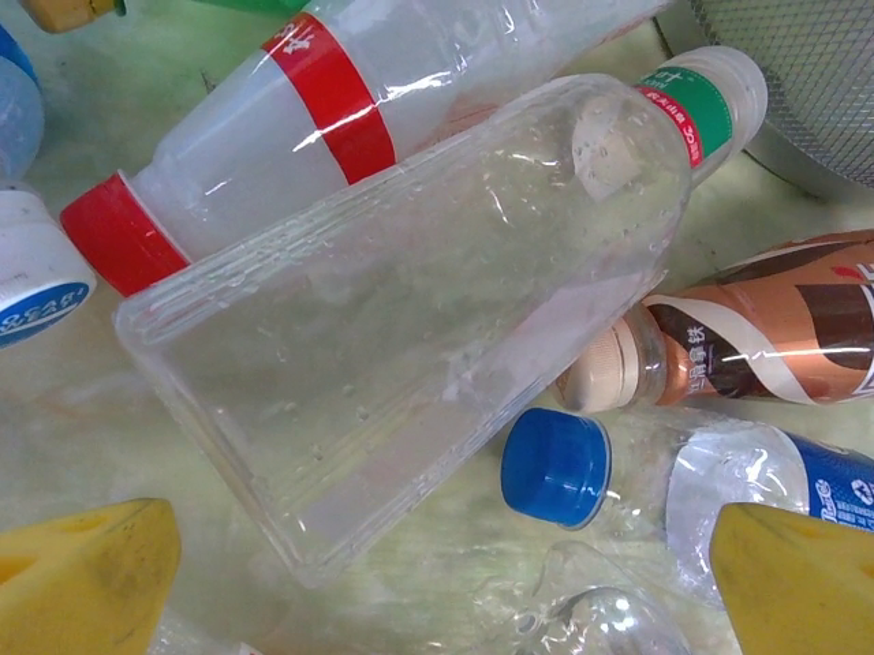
Which horizontal direction in the frame leads the blue-capped bottle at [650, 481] to the white cap at [47, 279]?
=> left
Would the gripper's fingertips pass the white cap at [47, 279] on a forward move of 0.01 m? Yes or no?
=> no
Toward the blue-capped bottle in the image: is the white cap at [47, 279] moved up or down?
=> down
